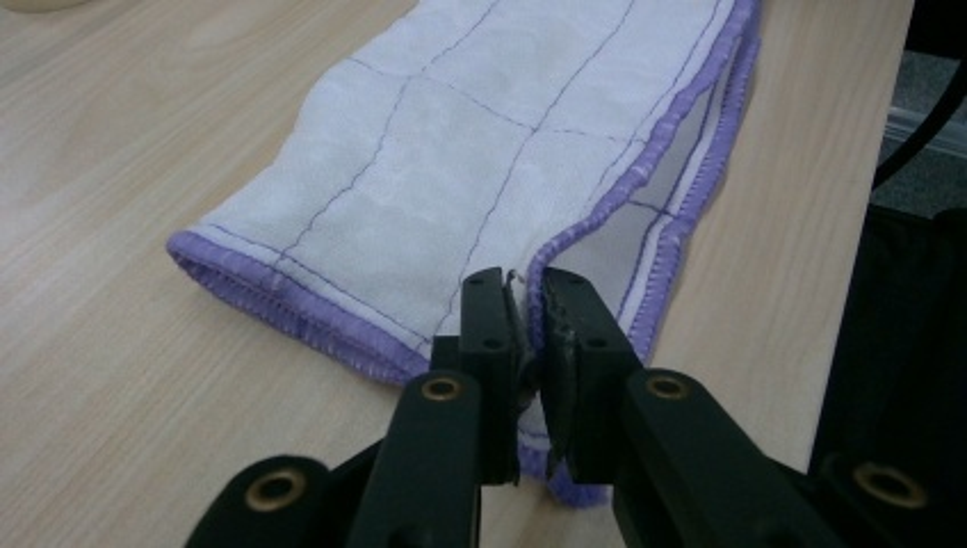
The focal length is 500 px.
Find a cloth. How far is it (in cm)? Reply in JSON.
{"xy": [457, 160], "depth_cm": 13.4}
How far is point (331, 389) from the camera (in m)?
0.127
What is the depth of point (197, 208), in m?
0.161
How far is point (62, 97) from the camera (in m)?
0.194
